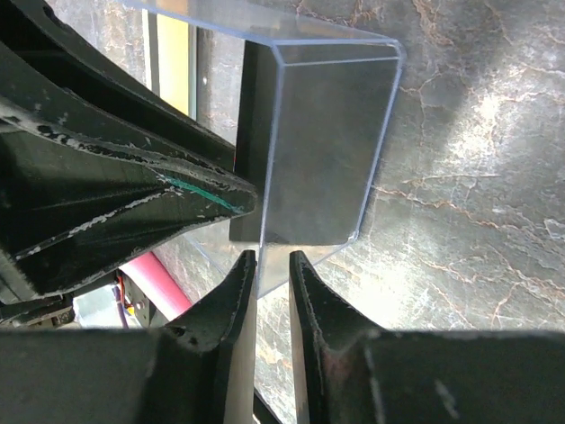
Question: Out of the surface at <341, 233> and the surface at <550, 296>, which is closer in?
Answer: the surface at <550, 296>

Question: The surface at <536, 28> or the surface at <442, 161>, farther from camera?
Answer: the surface at <442, 161>

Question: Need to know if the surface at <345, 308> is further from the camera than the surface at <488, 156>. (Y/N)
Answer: N

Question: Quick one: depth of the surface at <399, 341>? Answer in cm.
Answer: 3.3 cm

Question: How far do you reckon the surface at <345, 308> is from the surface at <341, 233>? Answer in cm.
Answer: 9.1 cm

